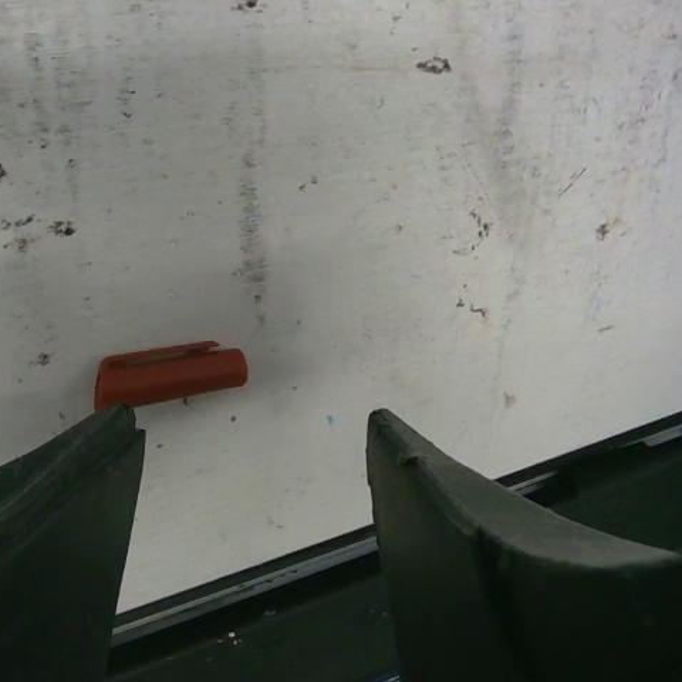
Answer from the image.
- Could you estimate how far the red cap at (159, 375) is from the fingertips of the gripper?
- 3.0 cm.
